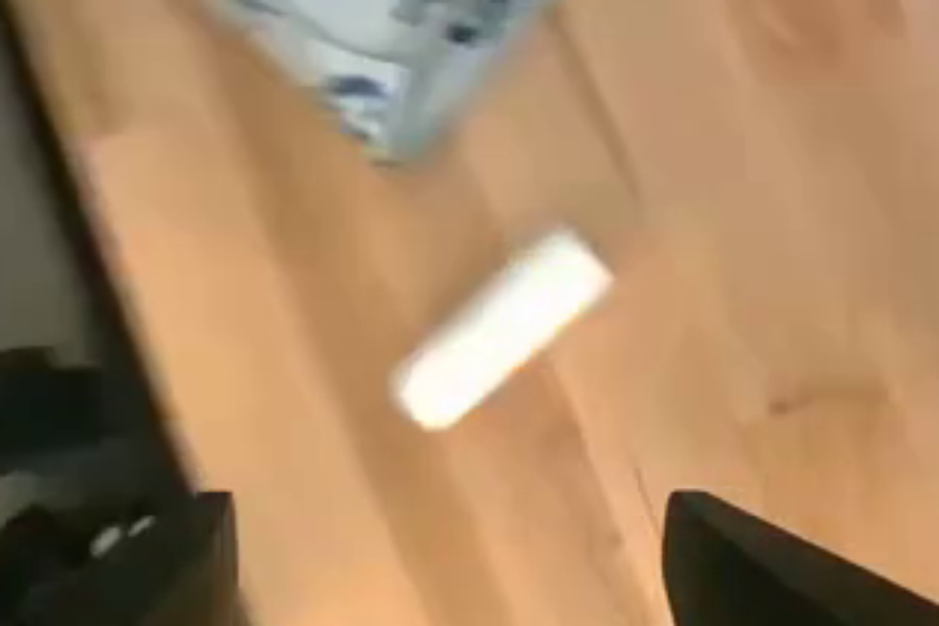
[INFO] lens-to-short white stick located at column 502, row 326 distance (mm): 307
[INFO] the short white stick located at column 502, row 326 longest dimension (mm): 80
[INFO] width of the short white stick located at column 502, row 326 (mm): 27
